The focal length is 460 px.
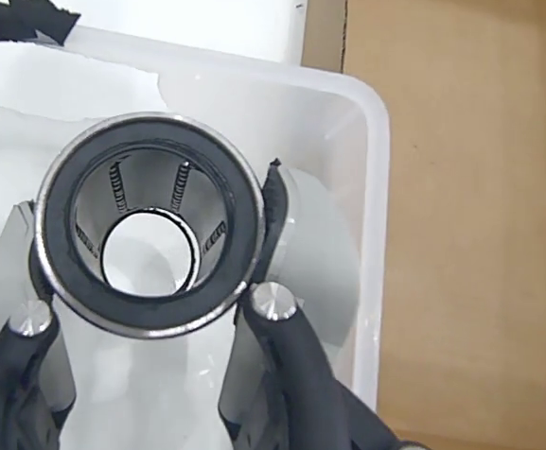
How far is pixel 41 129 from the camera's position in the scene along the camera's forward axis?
204 mm

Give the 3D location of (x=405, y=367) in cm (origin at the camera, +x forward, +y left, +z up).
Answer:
(25.5, -6.6, -7.4)

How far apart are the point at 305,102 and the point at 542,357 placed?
0.209m

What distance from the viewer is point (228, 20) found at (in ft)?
0.898

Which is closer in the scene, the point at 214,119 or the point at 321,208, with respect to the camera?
the point at 321,208

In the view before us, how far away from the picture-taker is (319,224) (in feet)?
0.348

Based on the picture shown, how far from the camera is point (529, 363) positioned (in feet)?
0.908

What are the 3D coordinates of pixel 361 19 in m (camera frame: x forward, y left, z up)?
(0.296, -0.055, 0.130)

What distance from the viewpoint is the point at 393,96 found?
289 mm

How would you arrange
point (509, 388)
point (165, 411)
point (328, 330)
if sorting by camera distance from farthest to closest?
point (509, 388)
point (165, 411)
point (328, 330)

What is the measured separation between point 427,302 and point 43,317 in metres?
0.225

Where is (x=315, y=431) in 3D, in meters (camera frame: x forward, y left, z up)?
(0.072, -0.006, -0.031)

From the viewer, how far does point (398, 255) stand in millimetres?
267

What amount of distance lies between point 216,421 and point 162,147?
164mm

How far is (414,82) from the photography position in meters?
0.296

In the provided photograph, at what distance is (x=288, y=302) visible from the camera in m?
0.092

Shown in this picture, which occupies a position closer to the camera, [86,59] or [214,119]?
[86,59]

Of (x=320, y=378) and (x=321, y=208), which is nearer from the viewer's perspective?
(x=320, y=378)

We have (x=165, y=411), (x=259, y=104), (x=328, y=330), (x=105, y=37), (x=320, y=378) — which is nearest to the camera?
(x=320, y=378)

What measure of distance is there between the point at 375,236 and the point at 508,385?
0.543 feet

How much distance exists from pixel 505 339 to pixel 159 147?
0.797 ft

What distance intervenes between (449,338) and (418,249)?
1.96 inches

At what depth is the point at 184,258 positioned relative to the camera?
23.4cm
